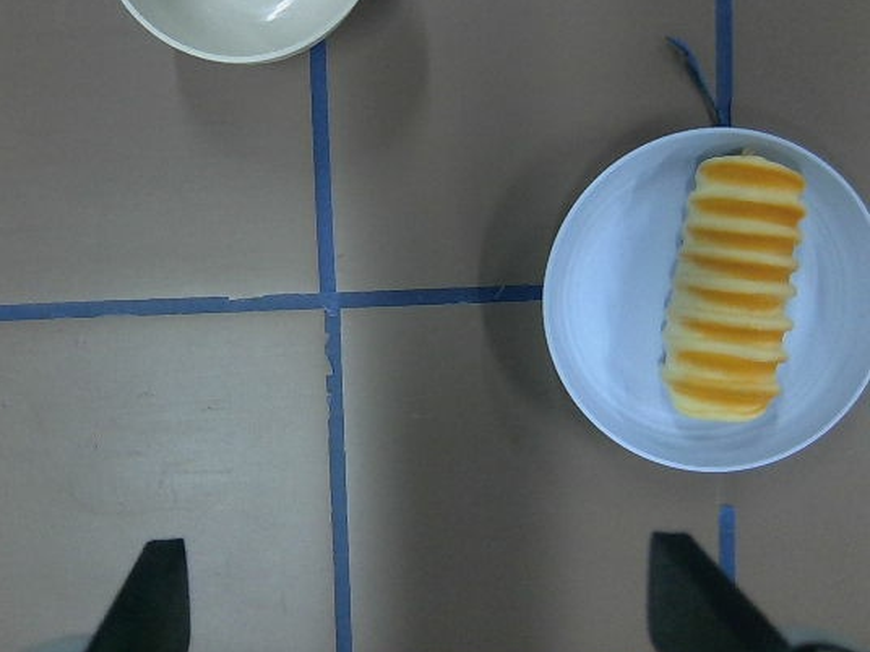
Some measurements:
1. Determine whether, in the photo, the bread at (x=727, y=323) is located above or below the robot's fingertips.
above
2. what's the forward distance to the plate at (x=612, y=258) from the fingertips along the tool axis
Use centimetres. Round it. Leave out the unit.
30
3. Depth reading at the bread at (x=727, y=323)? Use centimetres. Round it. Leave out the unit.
41
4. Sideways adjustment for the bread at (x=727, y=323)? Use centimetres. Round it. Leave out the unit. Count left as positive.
-19
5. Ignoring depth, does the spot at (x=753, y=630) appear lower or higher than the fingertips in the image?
lower
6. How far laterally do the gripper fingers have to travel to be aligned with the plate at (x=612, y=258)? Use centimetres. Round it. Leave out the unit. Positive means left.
-14
